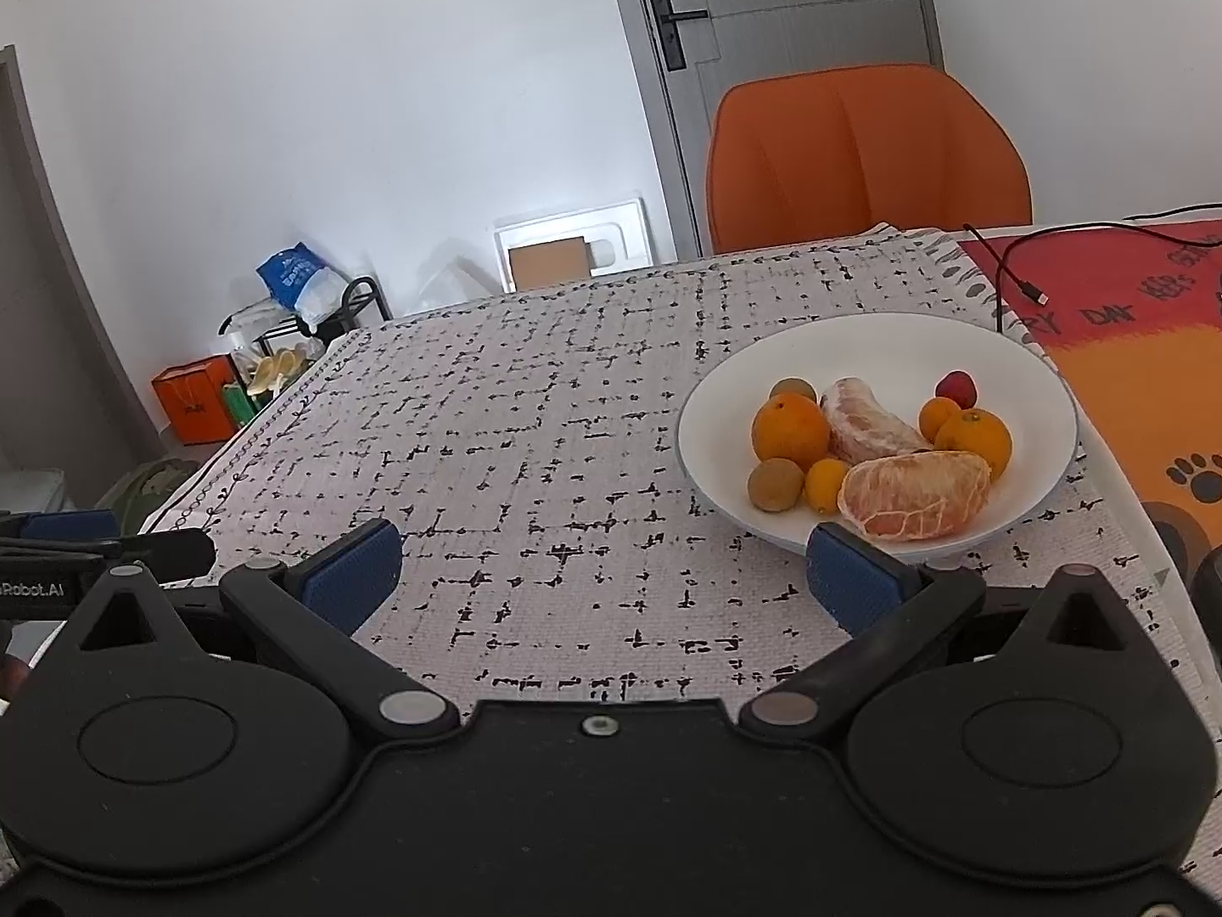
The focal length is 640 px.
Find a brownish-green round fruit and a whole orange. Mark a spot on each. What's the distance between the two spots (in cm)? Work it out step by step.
Brownish-green round fruit: pixel (777, 481), depth ≈ 28.5 cm
Whole orange: pixel (792, 428), depth ≈ 30.2 cm
Gap in the image plane ≈ 2.6 cm
Depth gap = 30.2 - 28.5 = 1.7 cm
Straight-line distance = √(gap in the image plane² + depth gap²) = √(2.6² + 1.7²) = 3.1 cm
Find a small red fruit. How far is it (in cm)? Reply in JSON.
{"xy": [956, 385], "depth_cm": 30.4}
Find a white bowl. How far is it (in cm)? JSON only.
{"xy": [900, 355], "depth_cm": 35.3}
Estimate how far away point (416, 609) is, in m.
0.299
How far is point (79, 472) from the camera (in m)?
1.990
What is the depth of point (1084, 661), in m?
0.052
